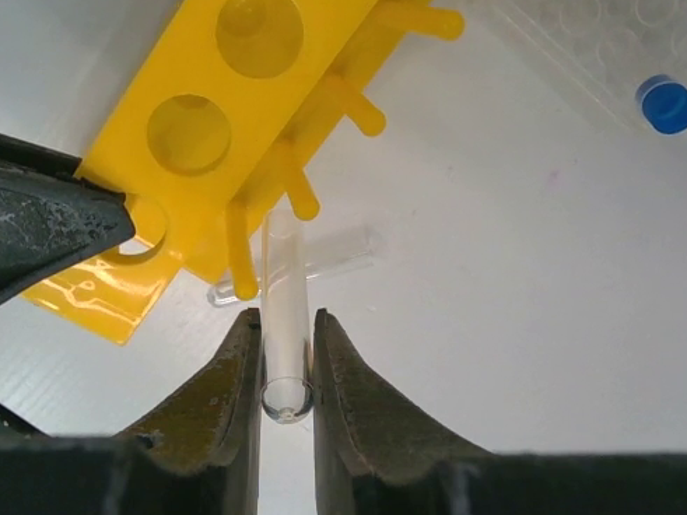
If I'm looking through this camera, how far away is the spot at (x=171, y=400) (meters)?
0.087m
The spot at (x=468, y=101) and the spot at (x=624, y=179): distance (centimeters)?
7.9cm
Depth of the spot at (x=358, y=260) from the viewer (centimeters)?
27.7cm
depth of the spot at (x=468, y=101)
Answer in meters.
0.257m
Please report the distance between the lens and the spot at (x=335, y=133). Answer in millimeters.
257mm
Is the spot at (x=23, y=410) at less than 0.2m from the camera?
no
